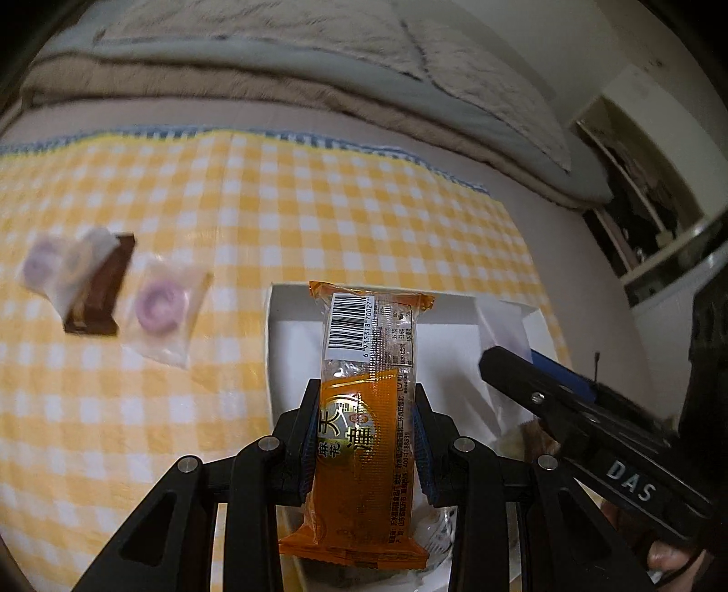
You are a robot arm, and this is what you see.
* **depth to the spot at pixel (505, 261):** 422 mm.
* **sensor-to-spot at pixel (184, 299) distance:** 206 mm.
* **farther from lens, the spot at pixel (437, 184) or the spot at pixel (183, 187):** The spot at pixel (437, 184).
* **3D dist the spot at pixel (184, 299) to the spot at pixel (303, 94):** 400 mm.
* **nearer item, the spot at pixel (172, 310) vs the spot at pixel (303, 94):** The spot at pixel (172, 310).
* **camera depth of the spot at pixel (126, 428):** 149 mm.
